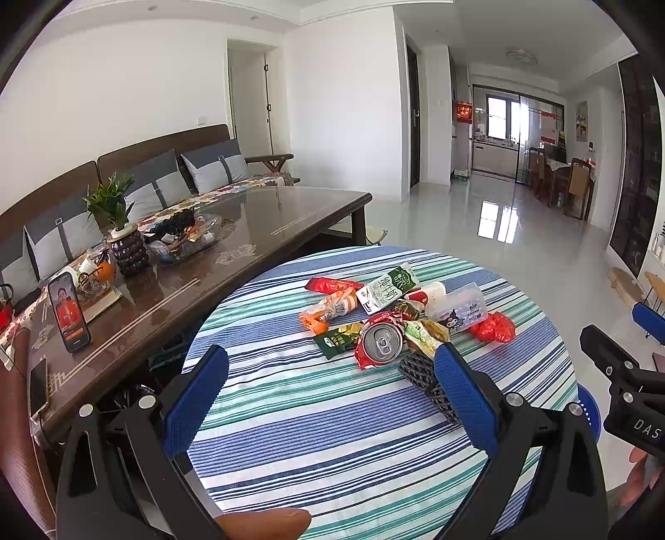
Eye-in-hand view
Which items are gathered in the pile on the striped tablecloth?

A can, a carton, a clear plastic container and assorted wrappers.

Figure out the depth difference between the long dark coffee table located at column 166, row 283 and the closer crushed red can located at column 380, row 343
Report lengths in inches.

7.6 in

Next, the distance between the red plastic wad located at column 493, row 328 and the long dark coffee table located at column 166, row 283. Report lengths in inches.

26.2 in

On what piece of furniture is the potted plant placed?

The potted plant is on the long brown table beside the sofa.

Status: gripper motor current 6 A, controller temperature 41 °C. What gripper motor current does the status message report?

The reported gripper motor current is 6 A.

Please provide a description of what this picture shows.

The picture shows a bright living room in which a pile of packaging lies on a round table with a striped cloth, with gripper fingers in the foreground and a sofa and long brown table to the left.

